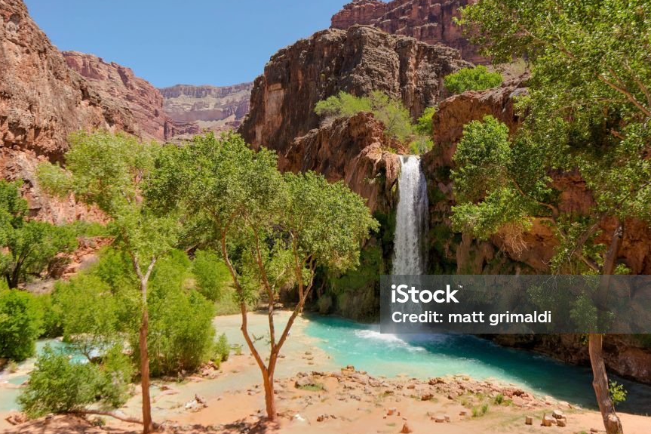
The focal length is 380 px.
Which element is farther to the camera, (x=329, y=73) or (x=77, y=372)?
(x=329, y=73)

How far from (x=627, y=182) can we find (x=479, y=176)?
3636 millimetres

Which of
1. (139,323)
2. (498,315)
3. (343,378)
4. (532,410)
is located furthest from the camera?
(498,315)

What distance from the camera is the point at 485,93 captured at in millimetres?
25312

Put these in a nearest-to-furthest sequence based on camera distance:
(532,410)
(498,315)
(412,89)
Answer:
(532,410) → (498,315) → (412,89)

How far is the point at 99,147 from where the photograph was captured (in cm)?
935

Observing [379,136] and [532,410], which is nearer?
[532,410]

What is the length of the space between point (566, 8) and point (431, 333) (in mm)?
23045

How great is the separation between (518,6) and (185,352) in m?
16.9

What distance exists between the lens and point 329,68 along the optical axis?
202ft

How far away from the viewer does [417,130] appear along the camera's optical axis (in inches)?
1888

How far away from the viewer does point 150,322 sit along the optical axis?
566 inches

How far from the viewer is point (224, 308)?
1262 inches

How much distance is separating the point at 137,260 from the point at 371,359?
1469 cm

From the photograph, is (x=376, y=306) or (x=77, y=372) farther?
(x=376, y=306)

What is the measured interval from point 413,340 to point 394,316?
4.54 m

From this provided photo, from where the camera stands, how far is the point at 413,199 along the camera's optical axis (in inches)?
1166

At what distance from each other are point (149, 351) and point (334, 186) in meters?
10.5

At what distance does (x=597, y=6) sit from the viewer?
6135mm

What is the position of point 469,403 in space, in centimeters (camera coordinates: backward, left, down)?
(-1388, -515, 671)

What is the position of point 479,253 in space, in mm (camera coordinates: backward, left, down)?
(-25242, -9986, 2367)

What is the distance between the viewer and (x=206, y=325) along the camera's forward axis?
17.0m

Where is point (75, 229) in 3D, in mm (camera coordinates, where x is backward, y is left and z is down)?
(-30495, 20966, 1076)
